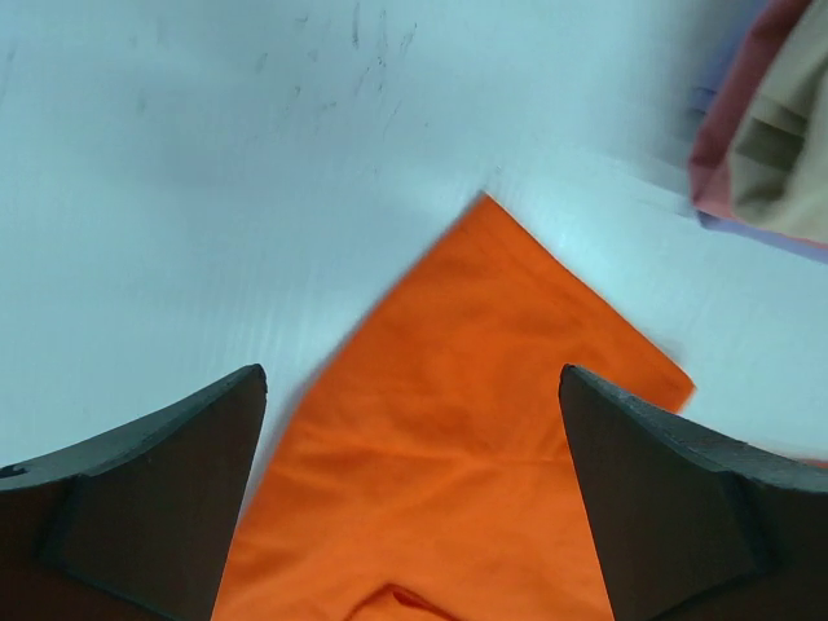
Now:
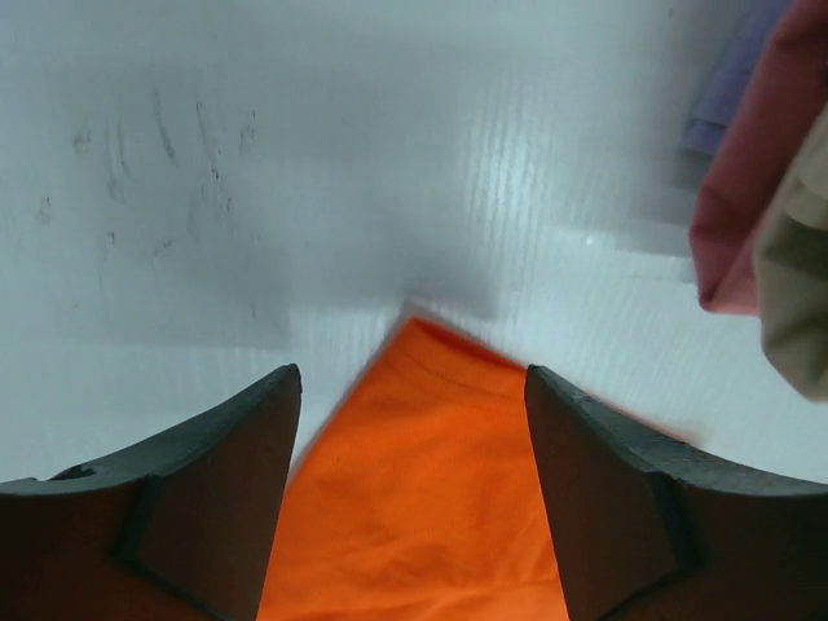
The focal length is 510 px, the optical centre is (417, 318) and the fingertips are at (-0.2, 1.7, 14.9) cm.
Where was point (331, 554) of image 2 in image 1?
[385, 389]
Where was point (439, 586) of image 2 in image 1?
[460, 450]
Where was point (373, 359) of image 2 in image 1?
[452, 223]
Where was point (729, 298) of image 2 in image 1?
[710, 196]
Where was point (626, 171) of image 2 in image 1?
[646, 118]
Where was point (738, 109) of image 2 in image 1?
[725, 77]
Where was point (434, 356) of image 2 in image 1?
[498, 227]
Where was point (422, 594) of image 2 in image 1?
[446, 453]
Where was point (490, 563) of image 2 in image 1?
[503, 437]
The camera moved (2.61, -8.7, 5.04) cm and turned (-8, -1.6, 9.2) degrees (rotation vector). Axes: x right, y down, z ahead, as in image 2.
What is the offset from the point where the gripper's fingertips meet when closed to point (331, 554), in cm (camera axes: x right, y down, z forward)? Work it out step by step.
Match in image 1: (385, 389)
Lens distortion: small
Without the rotation = (385, 389) rotated by (8, 1.6, -9.2) degrees = (405, 321)
Disparity in y = 321 − 554 = -233 px
Pixels from centre = 321 − 318 = 3 px
Depth = (focal length × move down − pixels from centre × move ahead) / disparity = (510 × (-8.7) − 3 × 5.04) / (-233) = (-4437 − 15.12) / (-233) = -4452.12 / (-233) = 19.1 cm
Right of the camera = (x − centre x) × depth / focal length = (331 − 417) × 19.1 / 510 = -3.2 cm
Down from the camera = (y − centre y) × depth / focal length = (554 − 318) × 19.1 / 510 = 8.8 cm
From the fingertips = (right, down, depth) − fingertips = (-3.2, 8.8, 19.1) − (-0.2, 1.7, 14.9) = (-3.0, 7.1, 4.2) cm
Would the fingertips close on that exact spot? no
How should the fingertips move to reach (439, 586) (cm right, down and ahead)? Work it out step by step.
Match in image 1: (460, 450)
Lens distortion: small
Without the rotation = (460, 450) rotated by (8, 1.6, -9.2) degrees = (488, 367)
Disparity in y = 367 − 586 = -219 px
Pixels from centre = 367 − 318 = 49 px
Depth = (focal length × move down − pixels from centre × move ahead) / disparity = (510 × (-8.7) − 49 × 5.04) / (-219) = (-4437 − 246.96) / (-219) = -4683.96 / (-219) = 21.4 cm
Right of the camera ≈ 0.9 cm
Down from the camera ≈ 11.4 cm
From the fingertips = (right, down, depth) − fingertips = (0.9, 11.4, 21.4) − (-0.2, 1.7, 14.9) = (1.1, 9.7, 6.5) cm
Would the fingertips close on that exact spot? no
